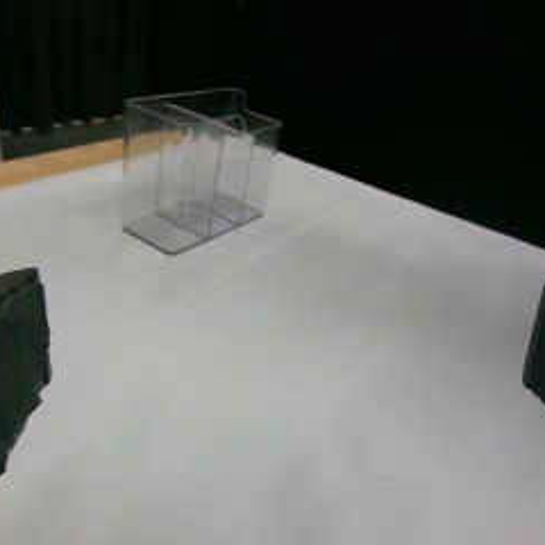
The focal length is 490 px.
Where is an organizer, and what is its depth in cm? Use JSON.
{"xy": [198, 141], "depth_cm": 34.4}
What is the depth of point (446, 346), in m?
0.333
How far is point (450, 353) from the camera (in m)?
0.327
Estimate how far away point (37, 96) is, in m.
2.287
